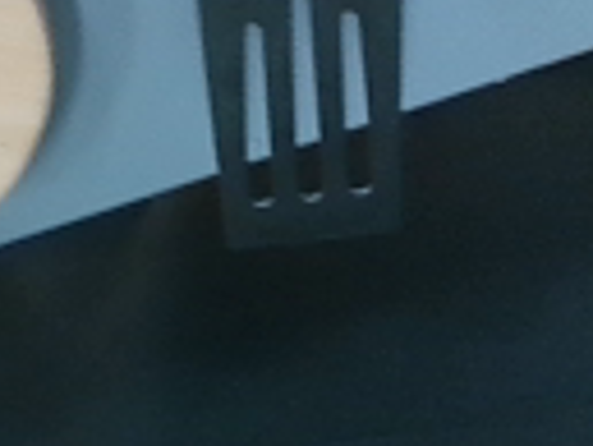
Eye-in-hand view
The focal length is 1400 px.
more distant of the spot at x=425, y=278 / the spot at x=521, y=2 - The spot at x=425, y=278.
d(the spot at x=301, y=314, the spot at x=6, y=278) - 154 millimeters.
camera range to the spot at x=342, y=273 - 515 millimeters.
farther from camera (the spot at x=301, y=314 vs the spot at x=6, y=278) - The spot at x=6, y=278.
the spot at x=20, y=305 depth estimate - 570 millimeters.
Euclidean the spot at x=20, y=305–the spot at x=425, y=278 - 172 millimeters.
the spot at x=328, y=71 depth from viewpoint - 308 millimeters.
